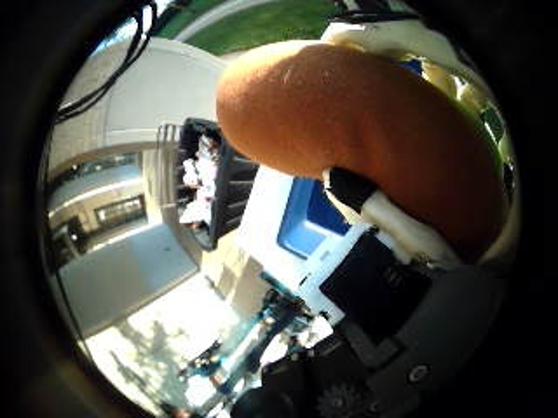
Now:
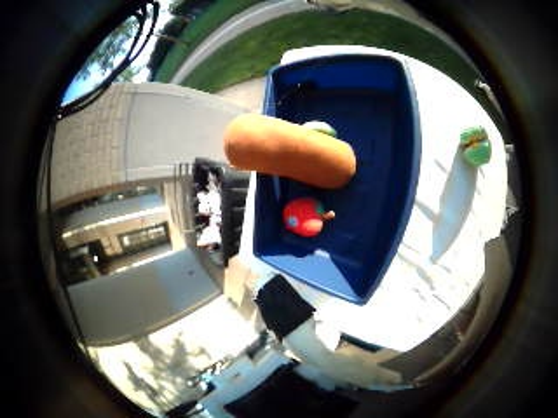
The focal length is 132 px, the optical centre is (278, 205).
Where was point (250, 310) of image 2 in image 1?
[227, 289]
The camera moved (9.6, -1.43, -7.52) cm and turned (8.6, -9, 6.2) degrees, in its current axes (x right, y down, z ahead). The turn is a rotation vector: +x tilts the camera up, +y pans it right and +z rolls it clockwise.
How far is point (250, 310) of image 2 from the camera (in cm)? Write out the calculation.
In image 1: (227, 289)
Lens distortion: too large to triangulate
Depth by eye ≈ 215.2 cm
